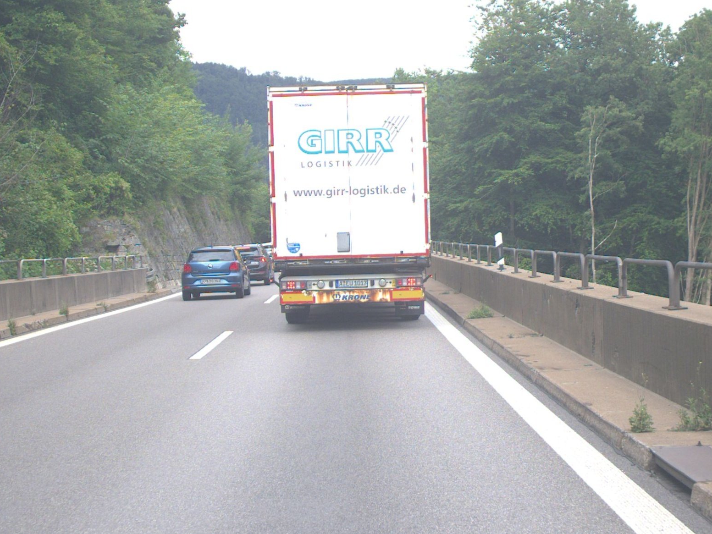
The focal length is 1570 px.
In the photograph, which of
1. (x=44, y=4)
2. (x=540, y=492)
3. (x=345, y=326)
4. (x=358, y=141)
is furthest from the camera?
(x=44, y=4)

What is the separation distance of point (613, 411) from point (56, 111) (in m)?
45.6

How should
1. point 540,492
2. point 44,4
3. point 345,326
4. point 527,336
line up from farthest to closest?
point 44,4 → point 345,326 → point 527,336 → point 540,492

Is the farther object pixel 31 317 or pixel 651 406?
pixel 31 317

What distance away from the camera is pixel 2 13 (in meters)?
54.4

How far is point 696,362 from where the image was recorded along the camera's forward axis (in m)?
12.0

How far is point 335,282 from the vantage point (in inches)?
974

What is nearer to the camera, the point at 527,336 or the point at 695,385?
the point at 695,385

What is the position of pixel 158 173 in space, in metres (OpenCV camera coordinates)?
(-7.18, -3.37, 57.20)

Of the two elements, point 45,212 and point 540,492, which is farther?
point 45,212

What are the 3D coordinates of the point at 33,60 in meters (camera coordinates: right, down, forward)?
(-10.79, -6.87, 52.48)

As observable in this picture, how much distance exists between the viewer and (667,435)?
10816mm

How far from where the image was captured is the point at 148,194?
197 feet

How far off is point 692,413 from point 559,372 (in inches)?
161

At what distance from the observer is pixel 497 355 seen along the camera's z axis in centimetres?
1970

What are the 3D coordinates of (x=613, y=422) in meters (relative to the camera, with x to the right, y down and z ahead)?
(1.92, 1.15, 11.71)

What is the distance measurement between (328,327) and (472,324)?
7.90ft

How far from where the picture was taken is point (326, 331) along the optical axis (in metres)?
25.2

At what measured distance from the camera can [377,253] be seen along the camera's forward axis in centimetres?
2446

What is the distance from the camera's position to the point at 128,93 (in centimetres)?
5686

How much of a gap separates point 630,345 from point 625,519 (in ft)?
21.9

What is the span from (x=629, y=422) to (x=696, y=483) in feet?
8.68

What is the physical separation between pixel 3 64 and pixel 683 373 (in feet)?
146
